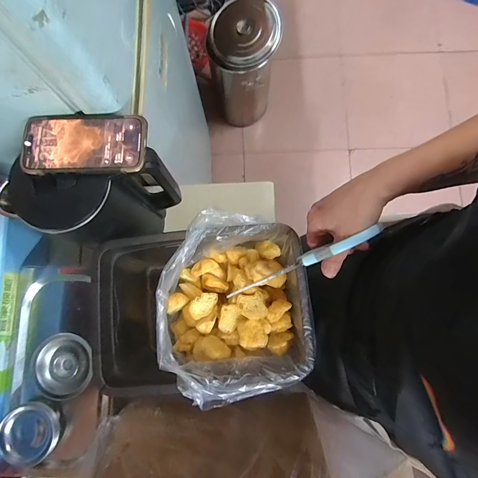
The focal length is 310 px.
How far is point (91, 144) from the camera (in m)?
0.38
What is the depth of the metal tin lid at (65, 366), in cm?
50.8
